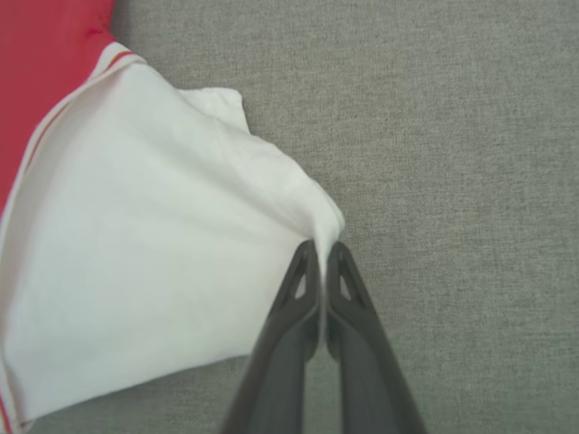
If I drew a straight line from point (6,222) to point (288,180), how long would it be in cm? Round it.
12
Depth reading at point (6,222) in cm? Round it.
16
What depth would a depth sensor at the camera report for point (542,265) in cm? Round it.
14
For this image, determine the depth of point (475,160). Use cm. Round it.
15
What's the depth to point (195,188) in cm? Round it.
15
Work out how far point (567,169) is from point (195,188). Use cm. Round it.
16
